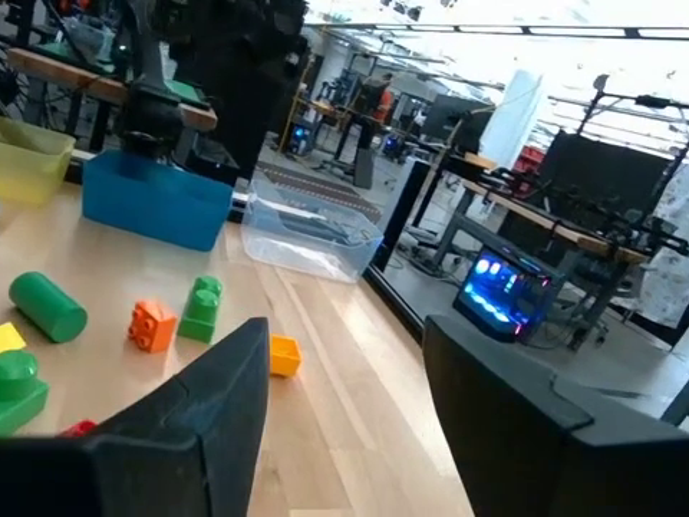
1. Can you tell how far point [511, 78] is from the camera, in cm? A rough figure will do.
approximately 444 cm
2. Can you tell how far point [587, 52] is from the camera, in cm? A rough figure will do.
approximately 454 cm
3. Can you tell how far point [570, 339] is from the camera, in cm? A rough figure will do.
approximately 384 cm
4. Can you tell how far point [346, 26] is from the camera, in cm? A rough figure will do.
approximately 487 cm
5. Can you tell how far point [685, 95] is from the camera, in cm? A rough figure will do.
approximately 415 cm
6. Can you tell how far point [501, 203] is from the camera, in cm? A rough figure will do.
approximately 384 cm
